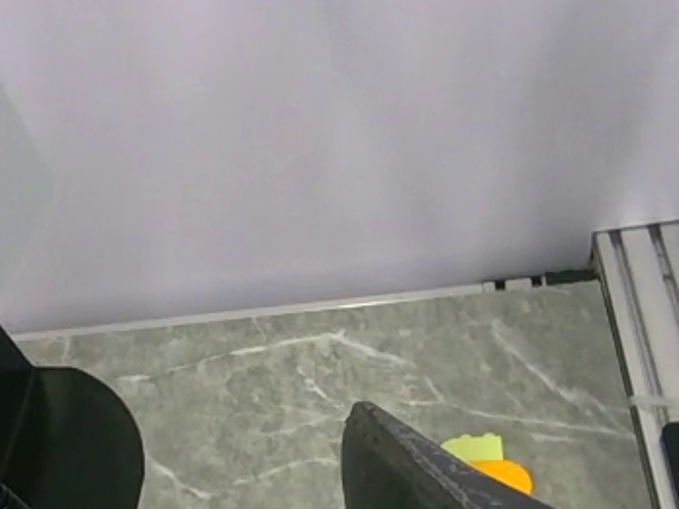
Query: Looking at this photo, what's the depth of the surface at column 59, row 245?
Result: 0.780 m
Query: What depth would a depth sensor at the camera report for the surface at column 678, row 453?
Result: 0.628 m
Query: What distance separates the surface at column 171, row 355 from the camera?
Result: 0.772 m
Query: How far away from the viewer does the surface at column 658, row 138 sit?
Result: 0.706 m
